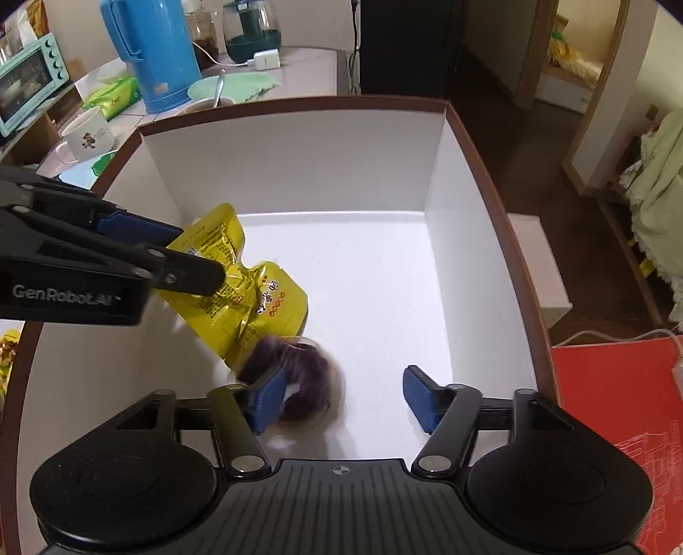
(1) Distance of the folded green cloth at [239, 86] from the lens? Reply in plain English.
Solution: Relative to the camera, the folded green cloth at [239, 86] sits at a depth of 42.0 centimetres.
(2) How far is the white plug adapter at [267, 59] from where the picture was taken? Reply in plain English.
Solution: Measured from the camera, the white plug adapter at [267, 59] is 49.3 centimetres away.
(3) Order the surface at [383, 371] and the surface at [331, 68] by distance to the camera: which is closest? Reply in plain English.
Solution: Between the surface at [331, 68] and the surface at [383, 371], the nearer to the camera turns out to be the surface at [383, 371].
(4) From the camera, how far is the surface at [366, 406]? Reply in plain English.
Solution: The estimated depth of the surface at [366, 406] from the camera is 20.3 centimetres.
